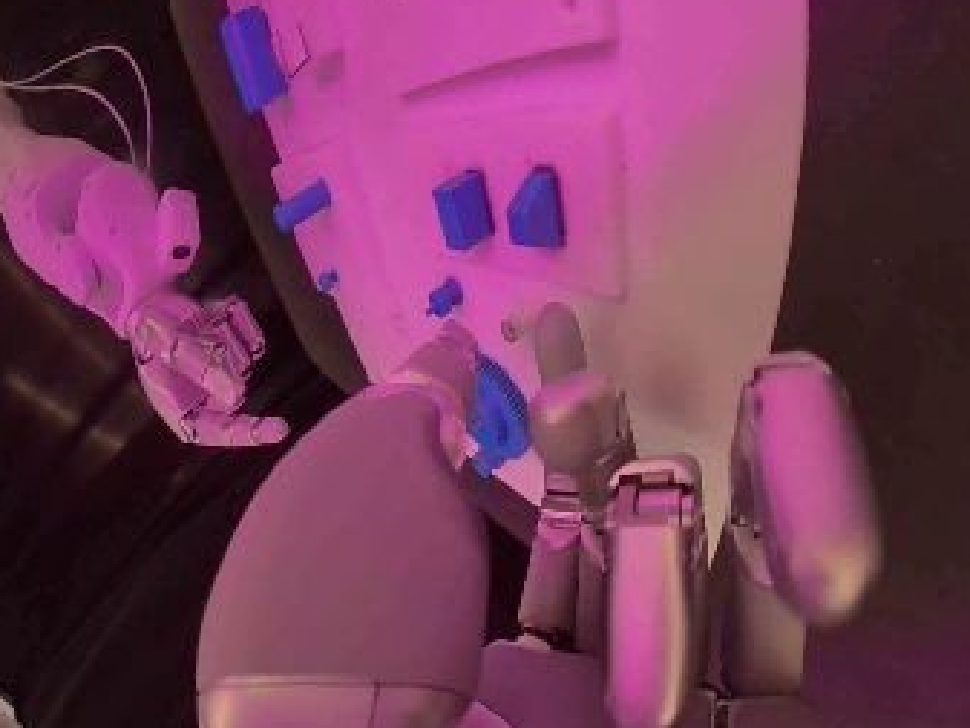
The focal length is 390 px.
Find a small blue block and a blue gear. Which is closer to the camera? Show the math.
Small blue block: at (464, 211), depth ≈ 14.4 cm
Blue gear: at (502, 418), depth ≈ 23.4 cm
Depths: 14.4 < 23.4
Answer: small blue block
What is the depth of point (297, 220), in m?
0.220
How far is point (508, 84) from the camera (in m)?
0.122
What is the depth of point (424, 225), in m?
0.200
